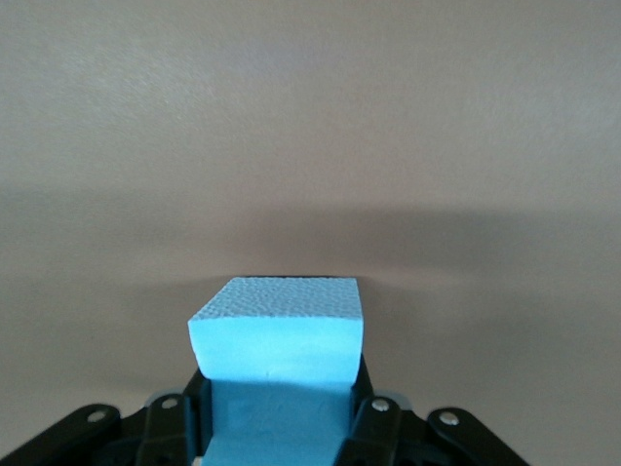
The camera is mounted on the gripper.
Locate a blue block and estimate the distance from the camera (inches). [278, 339], 5.0 inches
what depth is point [233, 122] at
Tell me briefly. In camera coordinates, point [233, 122] has a depth of 7.0 inches.
What's the range from the camera to point [206, 280]? Use a full sentence. Seen from the camera, point [206, 280] lies at a depth of 7.5 inches.
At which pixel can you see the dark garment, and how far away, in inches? No dark garment in view, so I can't say.
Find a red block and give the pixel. I can't tell, because I don't see any red block.
